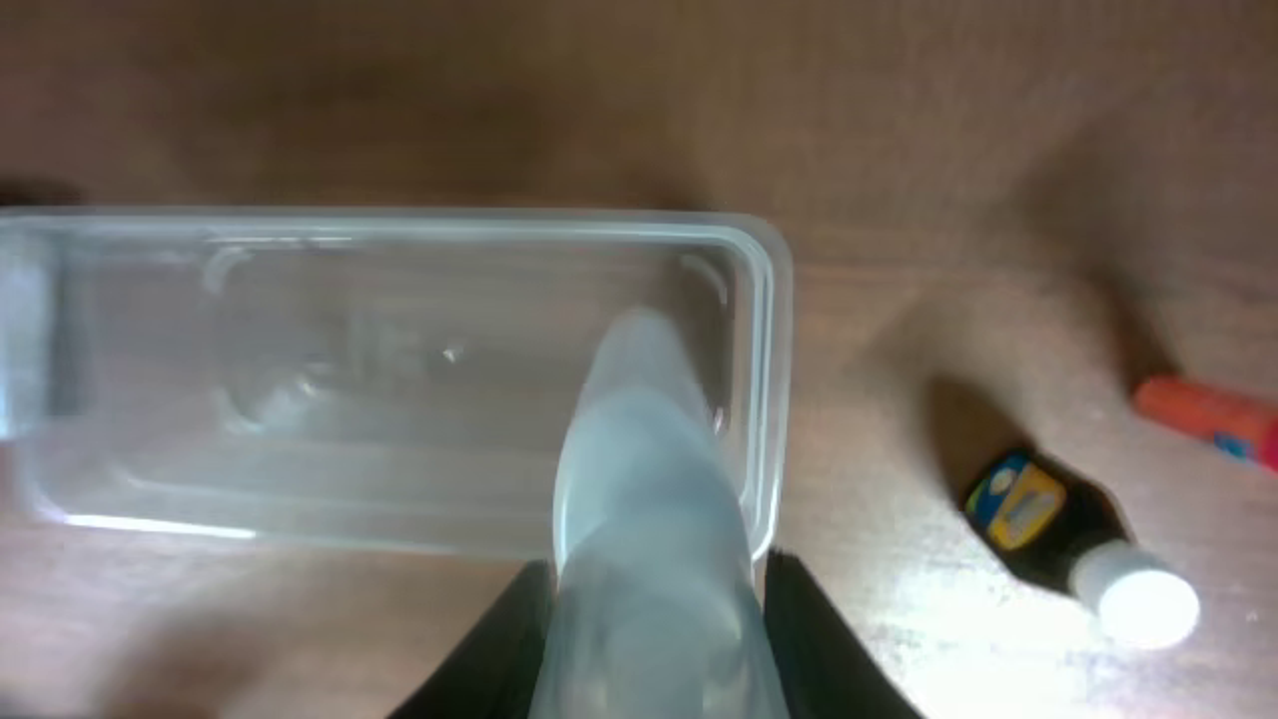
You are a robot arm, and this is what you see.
Q1. How long is the bottle at (1041, 512) please?
A1. 10.5 centimeters

Q2. need width of the bottle at (1041, 512)
A2. 4.1 centimeters

Q3. Distance, the bottle at (1041, 512) to the container at (322, 362)?
A3. 35.9 centimeters

